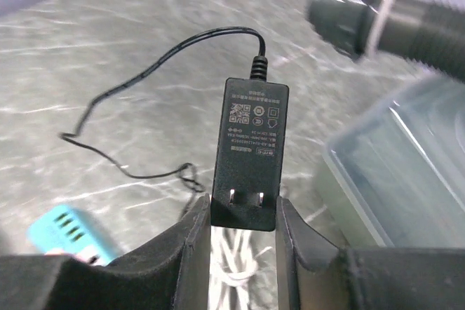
Depth estimate for the teal power strip at (61, 231), please. Give it in meters.

0.341

Figure out the length of the black plug at (247, 178). Give it in meters.

0.089

How wide does the black plug at (247, 178) measure in meters?

0.032

I want to know how far the black plug at (247, 178) is from the camera. Give it in meters.

0.148

